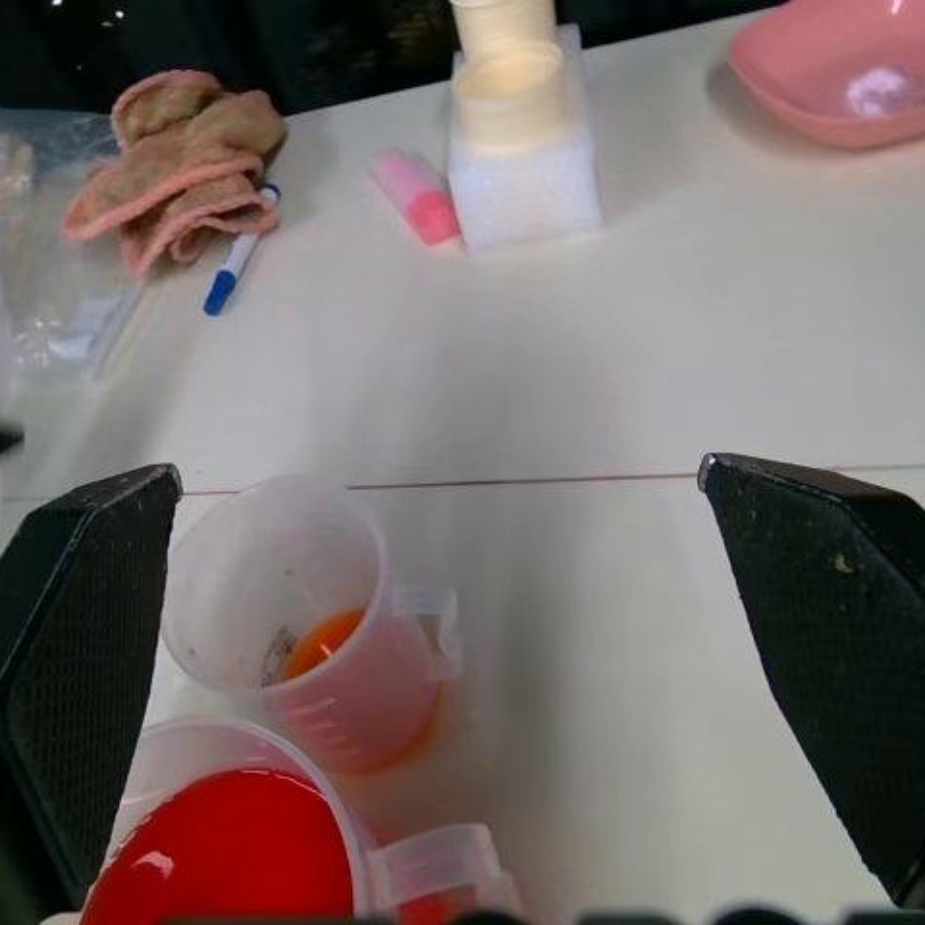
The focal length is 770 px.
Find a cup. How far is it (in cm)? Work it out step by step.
Pixel: (288, 557)
Edges: (190, 531), (438, 698)
Size in the image = √((438 - 190)² + (698 - 531)²) = 299 px
Physical size ≈ 10.6 cm
Depth = focal length × physical size / size in the image = 770 × 10.6 / 299 = 27.3 cm
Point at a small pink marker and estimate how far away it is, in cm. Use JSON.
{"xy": [403, 174], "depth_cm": 48.8}
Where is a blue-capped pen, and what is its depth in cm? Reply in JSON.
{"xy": [228, 278], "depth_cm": 48.2}
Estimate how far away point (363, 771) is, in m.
0.269
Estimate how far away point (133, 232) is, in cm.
54.1
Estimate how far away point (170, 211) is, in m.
0.502
